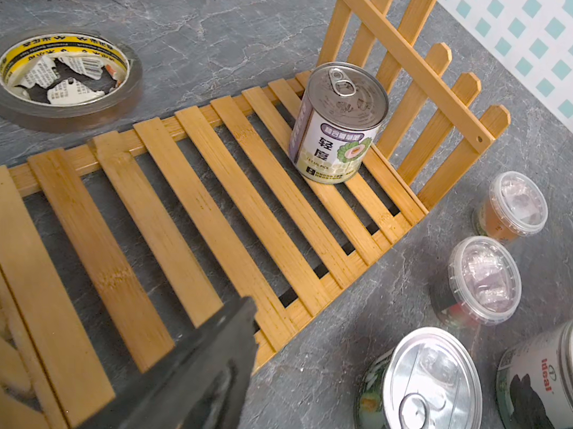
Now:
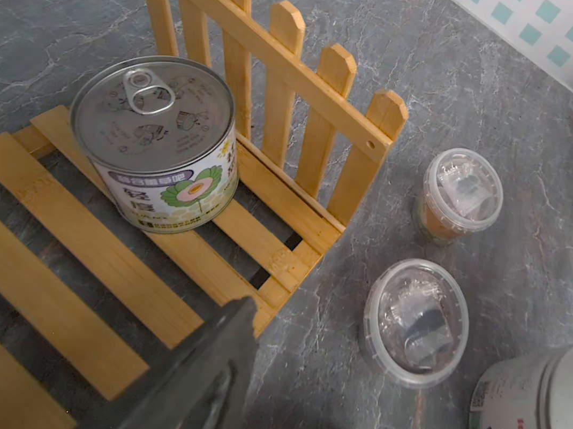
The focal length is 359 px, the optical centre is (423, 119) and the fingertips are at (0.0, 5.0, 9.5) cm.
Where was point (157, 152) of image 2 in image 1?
[348, 118]
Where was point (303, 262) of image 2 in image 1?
[401, 226]
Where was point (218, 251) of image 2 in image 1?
[347, 202]
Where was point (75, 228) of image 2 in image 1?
[266, 163]
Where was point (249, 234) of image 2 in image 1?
[366, 197]
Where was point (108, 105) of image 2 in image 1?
[323, 85]
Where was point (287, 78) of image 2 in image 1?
[427, 89]
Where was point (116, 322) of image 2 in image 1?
[286, 226]
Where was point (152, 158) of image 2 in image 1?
[346, 121]
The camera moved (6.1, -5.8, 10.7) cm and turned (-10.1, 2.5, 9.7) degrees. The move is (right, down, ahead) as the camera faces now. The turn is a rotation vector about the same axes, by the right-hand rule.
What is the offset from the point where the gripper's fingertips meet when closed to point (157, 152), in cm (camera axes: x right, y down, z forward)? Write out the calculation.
Same point in image 1: (348, 118)
Lens distortion: small
With the camera's turn undone = (348, 118) rotated by (10.1, -2.5, -9.7) degrees = (326, 68)
Shift in x = 326 − 157 = 169 px
Pixels from centre = 326 − 423 = -97 px
Depth = (focal length × move right − pixels from centre × move ahead) ÷ shift = (359 × 6.1 − (-97) × 10.7) ÷ 169 = (2189.9 − (-1037.9)) ÷ 169 = 3227.8 ÷ 169 = 19.1 cm
Right of the camera = (x − centre x) × depth ÷ focal length = (157 − 423) × 19.1 ÷ 359 = -14.2 cm
Down from the camera = (y − centre y) × depth ÷ focal length = (152 − 119) × 19.1 ÷ 359 = 1.8 cm
Offset = (right, down, depth) − fingertips = (-14.2, 1.8, 19.1) − (0.0, 5.0, 9.5) = (-14.2, -3.2, 9.6) cm
Would the fingertips close on that exact spot? no
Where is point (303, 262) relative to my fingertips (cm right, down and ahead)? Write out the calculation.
Same point in image 1: (401, 226)
Lens distortion: small
With the camera's turn undone = (401, 226) rotated by (10.1, -2.5, -9.7) degrees = (399, 164)
Shift in y = 164 − 262 = -98 px
Pixels from centre = 164 − 119 = 45 px
Depth = (focal length × move down − pixels from centre × move ahead) ÷ shift = (359 × (-5.8) − 45 × 10.7) ÷ (-98) = (-2082.2 − 481.5) ÷ (-98) = -2563.7 ÷ (-98) = 26.2 cm
Right of the camera ≈ -8.7 cm
Down from the camera ≈ 9.8 cm
Offset = (right, down, depth) − fingertips = (-8.7, 9.8, 26.2) − (0.0, 5.0, 9.5) = (-8.7, 4.8, 16.7) cm
Would the fingertips close on that exact spot? no
